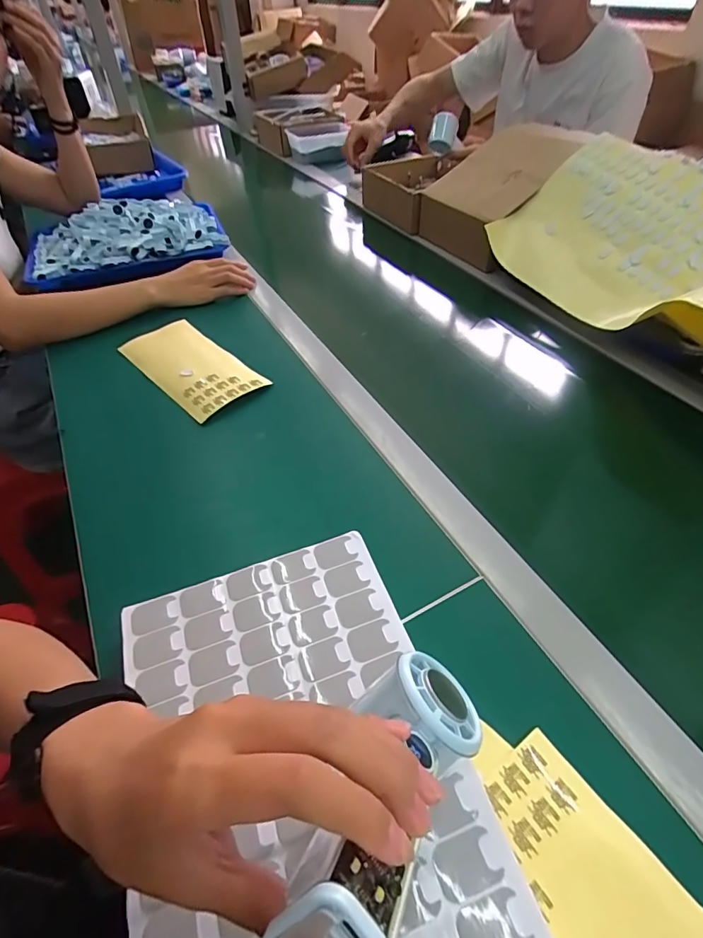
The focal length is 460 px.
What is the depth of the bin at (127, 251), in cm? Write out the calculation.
Opposite edges: (23, 274), (226, 234)
True size ~ 36.4 cm
Size in the image = sqrt((226 - 23)**2 + (274 - 234)**2) = 207 px
Distance from the camera = focal length * true size / size in the image = 460 * 36.4 / 207 = 80.9 cm
